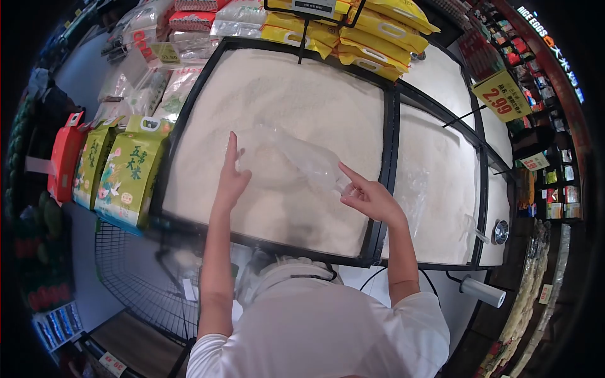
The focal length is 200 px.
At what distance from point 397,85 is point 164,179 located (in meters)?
1.05

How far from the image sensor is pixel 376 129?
715mm

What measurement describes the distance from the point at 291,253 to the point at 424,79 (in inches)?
48.36

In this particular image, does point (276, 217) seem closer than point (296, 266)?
No

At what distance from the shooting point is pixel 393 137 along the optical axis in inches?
27.04

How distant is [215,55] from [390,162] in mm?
857

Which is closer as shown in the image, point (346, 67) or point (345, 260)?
point (345, 260)

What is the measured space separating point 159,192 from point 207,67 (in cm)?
53.1

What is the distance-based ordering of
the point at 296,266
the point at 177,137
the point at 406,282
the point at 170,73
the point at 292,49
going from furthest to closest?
the point at 170,73, the point at 292,49, the point at 177,137, the point at 296,266, the point at 406,282

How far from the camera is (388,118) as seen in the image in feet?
2.29

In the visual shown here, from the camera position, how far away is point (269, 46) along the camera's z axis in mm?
651

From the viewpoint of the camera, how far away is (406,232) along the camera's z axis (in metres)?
0.36

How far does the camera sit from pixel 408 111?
0.80m

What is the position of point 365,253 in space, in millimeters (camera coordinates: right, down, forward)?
(233, 207, 658)

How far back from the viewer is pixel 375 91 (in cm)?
76.1

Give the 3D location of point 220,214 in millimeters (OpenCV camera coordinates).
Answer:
(-160, 36, 365)

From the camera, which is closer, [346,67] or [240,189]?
[240,189]

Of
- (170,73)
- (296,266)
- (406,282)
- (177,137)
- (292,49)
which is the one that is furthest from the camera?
(170,73)

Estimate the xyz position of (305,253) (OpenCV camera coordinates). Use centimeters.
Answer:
(1.5, 18.0, 59.6)

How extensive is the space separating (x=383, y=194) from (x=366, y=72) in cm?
67.2

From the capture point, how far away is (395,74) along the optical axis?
0.69 metres

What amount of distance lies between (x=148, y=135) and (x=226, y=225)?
0.52 m

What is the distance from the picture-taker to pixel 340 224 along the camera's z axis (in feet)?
2.19
